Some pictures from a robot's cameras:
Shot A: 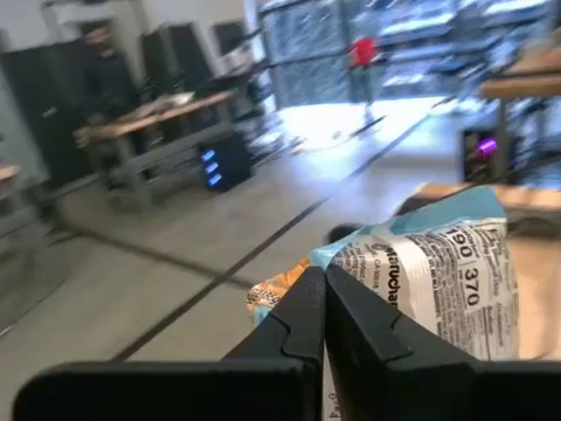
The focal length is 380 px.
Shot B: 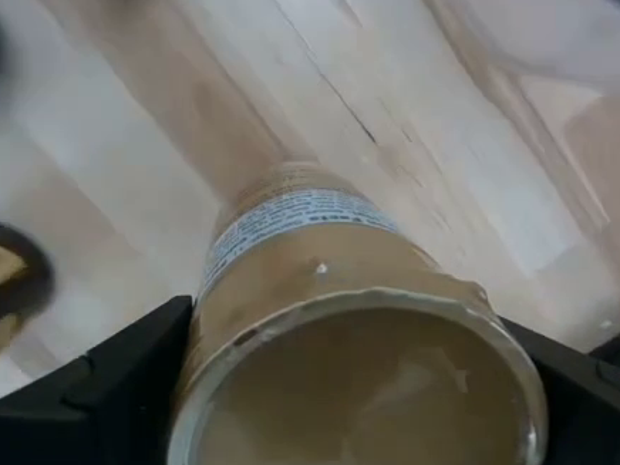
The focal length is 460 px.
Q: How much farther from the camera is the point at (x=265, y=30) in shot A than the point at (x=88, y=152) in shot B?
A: 4.95 m
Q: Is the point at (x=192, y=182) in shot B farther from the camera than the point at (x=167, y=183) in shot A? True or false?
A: false
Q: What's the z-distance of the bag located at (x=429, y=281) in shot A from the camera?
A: ~0.12 m
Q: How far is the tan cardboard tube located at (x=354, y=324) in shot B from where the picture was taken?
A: ~0.08 m
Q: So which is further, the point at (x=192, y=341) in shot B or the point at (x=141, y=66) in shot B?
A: the point at (x=141, y=66) in shot B
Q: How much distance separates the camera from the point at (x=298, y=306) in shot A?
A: ~0.08 m
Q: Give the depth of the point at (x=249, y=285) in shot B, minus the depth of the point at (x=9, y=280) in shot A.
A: -2.85 m
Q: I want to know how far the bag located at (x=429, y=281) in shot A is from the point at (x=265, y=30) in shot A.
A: ~5.59 m
